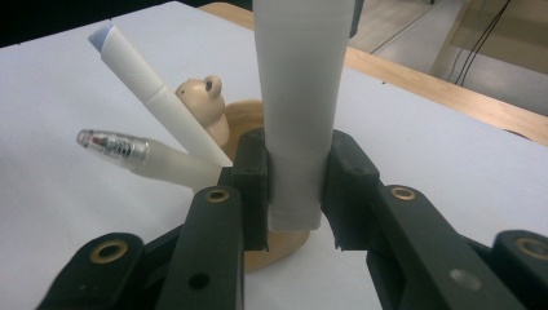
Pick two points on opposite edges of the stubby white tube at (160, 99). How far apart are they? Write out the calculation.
True span ~ 1.2 cm
Endpoints: (148, 110), (171, 91)
Span in pixels = sqrt((171 - 148)**2 + (110 - 91)**2) = 30 px
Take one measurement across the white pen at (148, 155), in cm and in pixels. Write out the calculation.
True span ~ 1.1 cm
Endpoints: (142, 174), (153, 140)
Span in pixels = sqrt((153 - 142)**2 + (174 - 140)**2) = 36 px
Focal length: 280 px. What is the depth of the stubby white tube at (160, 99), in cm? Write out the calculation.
Distance = focal length * true span / span in pixels = 280 * 1.2 / 30 = 11.2 cm
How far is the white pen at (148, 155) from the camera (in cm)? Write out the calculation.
Distance = focal length * true span / span in pixels = 280 * 1.1 / 36 = 8.6 cm
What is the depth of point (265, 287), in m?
0.170
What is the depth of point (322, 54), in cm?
7.0
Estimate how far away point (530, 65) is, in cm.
112.2
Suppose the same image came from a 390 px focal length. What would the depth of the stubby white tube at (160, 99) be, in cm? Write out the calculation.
Distance = focal length * true span / span in pixels = 390 * 1.2 / 30 = 15.6 cm
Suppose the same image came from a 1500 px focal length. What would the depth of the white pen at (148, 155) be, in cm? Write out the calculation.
Distance = focal length * true span / span in pixels = 1500 * 1.1 / 36 = 45.8 cm
